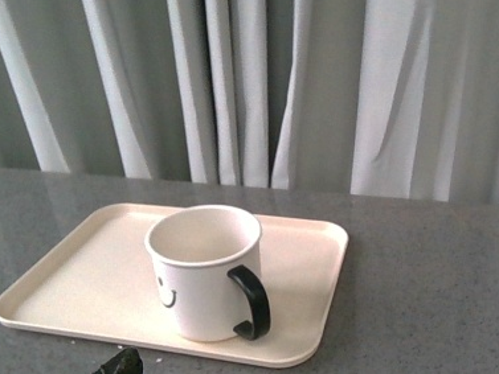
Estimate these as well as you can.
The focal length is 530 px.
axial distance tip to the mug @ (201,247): 0.339 meters.
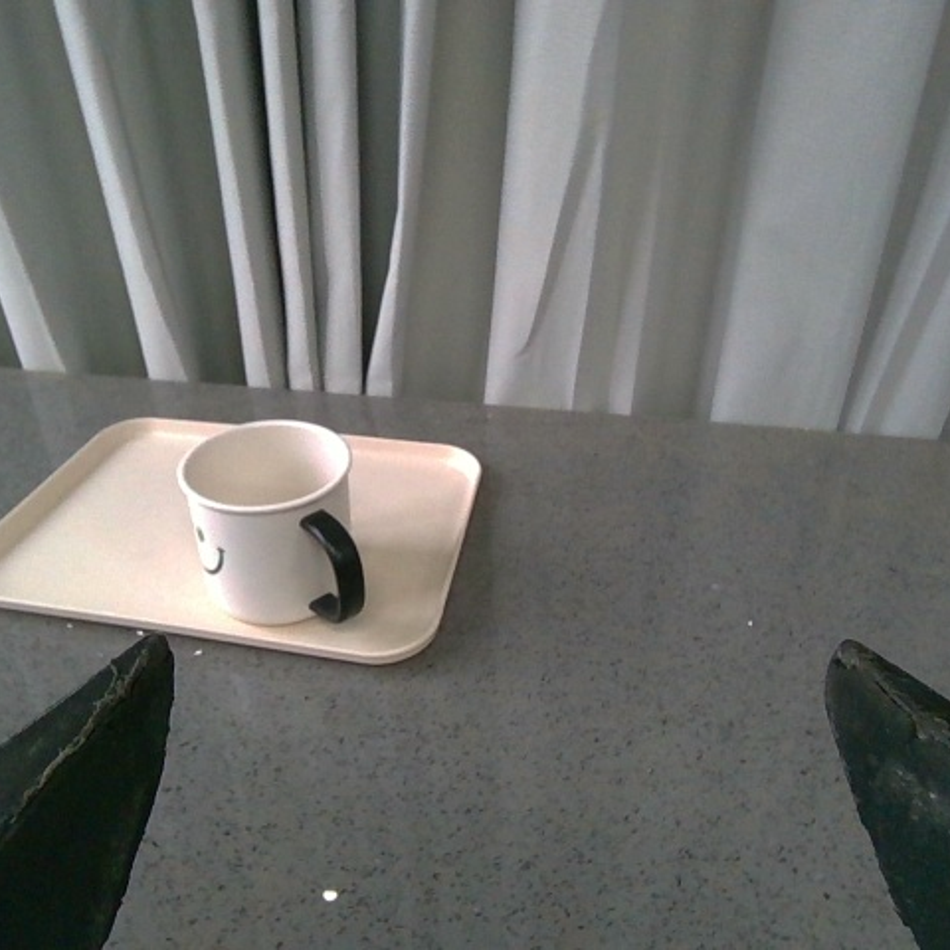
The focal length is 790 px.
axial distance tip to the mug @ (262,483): 0.339 meters.
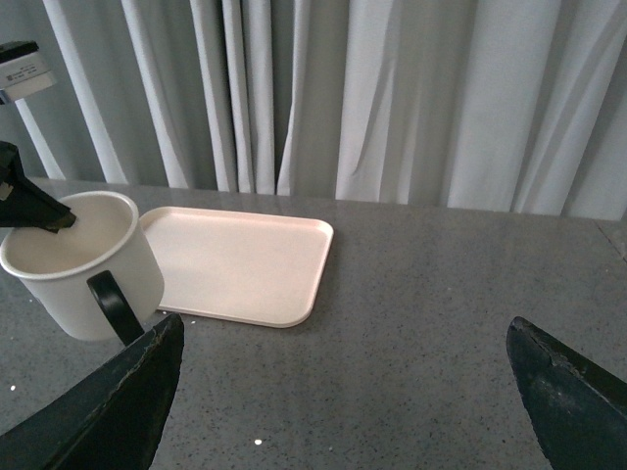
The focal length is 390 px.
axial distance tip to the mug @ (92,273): 0.146 meters.
